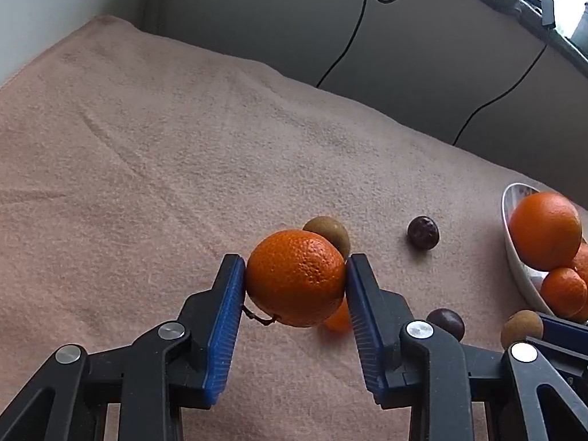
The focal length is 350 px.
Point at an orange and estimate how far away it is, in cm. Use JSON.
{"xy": [297, 280], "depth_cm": 10.5}
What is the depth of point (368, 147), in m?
0.293
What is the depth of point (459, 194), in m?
0.304
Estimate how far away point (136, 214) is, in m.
0.172
